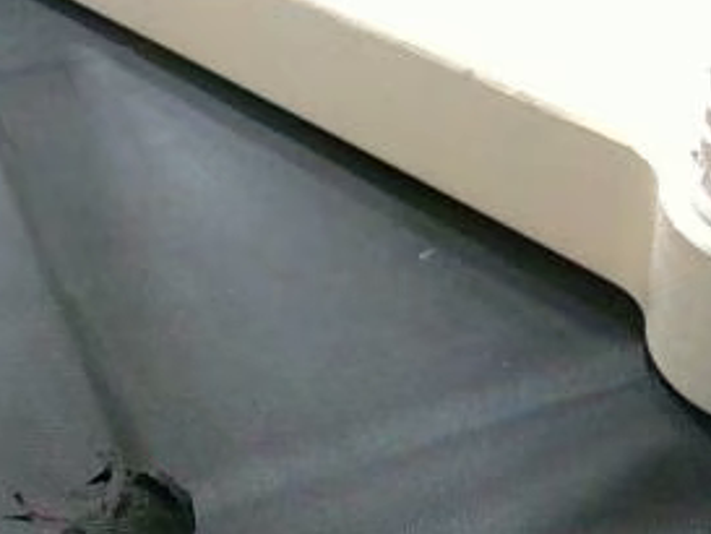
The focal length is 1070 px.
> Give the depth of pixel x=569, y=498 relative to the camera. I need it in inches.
6.6
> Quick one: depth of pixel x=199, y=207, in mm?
251
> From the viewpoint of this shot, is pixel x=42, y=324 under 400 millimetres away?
Yep.
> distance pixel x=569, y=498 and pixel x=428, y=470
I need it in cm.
2.4
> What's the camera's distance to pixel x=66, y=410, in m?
0.197
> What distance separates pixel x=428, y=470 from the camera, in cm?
17.7
